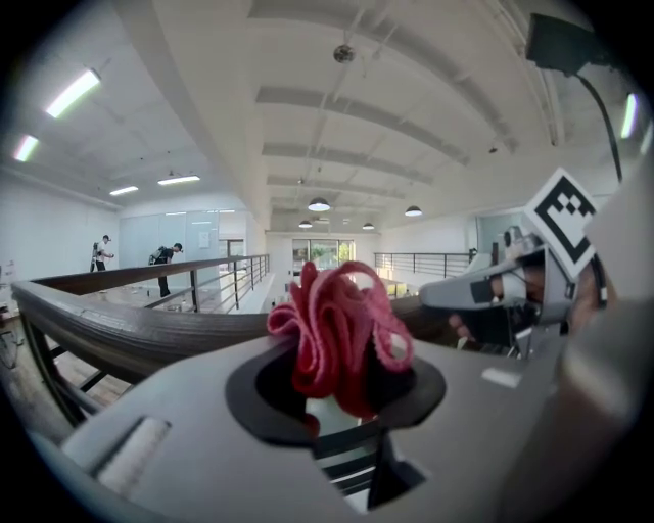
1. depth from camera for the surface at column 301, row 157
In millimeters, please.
3449
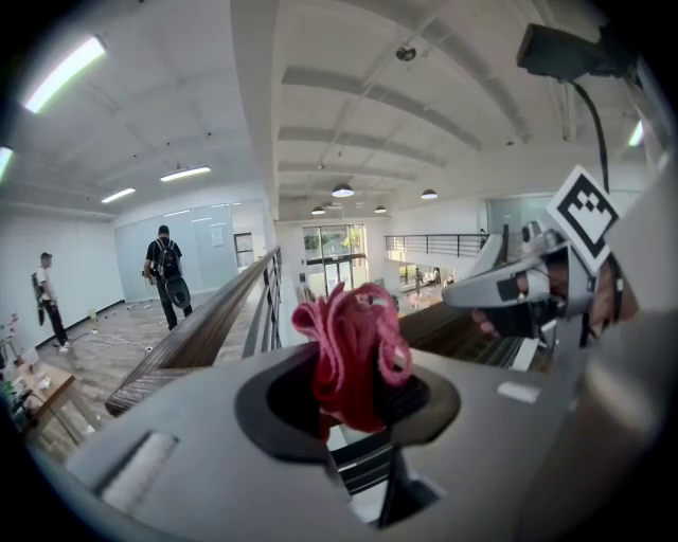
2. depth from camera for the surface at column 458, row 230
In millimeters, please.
4969
